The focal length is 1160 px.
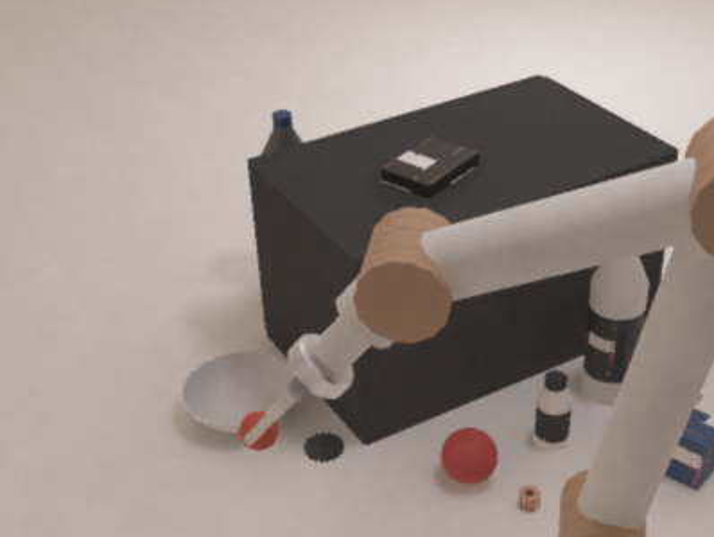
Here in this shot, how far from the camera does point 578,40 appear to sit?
274.2 cm

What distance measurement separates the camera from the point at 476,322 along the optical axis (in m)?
1.58

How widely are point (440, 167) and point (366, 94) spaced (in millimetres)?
1006

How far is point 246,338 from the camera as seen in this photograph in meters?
1.80

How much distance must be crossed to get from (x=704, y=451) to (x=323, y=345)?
1.879 feet

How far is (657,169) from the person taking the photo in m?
1.00

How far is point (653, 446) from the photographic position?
3.616 ft

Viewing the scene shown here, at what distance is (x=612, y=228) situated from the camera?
99.8cm

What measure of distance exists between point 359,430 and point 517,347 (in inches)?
10.20

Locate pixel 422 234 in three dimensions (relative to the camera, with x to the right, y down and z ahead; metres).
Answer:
(0.062, -0.032, 1.104)

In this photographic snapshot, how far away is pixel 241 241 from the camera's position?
2.04m

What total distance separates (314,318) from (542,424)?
0.34 m

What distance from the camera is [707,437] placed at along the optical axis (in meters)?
1.46

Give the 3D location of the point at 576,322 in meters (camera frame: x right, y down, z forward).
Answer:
(0.321, 0.079, 1.688)

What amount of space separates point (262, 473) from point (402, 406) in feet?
0.69

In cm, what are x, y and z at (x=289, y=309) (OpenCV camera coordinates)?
(-9.7, 6.0, 167.8)

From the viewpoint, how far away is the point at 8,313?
74.28 inches
